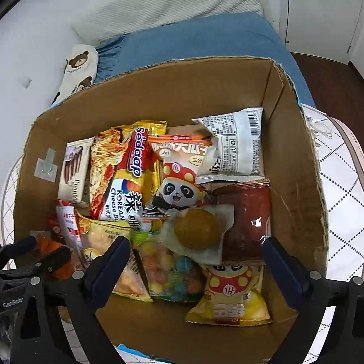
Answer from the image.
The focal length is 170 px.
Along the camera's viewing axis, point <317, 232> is 85 mm out.
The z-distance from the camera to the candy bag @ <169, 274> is 173 mm.
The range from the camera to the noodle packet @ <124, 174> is 200 mm.
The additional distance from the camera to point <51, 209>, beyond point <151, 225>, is 39 mm.
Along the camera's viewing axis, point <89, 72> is 951 mm out.
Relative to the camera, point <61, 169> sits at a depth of 255 mm.
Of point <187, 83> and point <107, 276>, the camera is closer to point <107, 276>.
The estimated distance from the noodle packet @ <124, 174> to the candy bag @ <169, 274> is 127 mm.
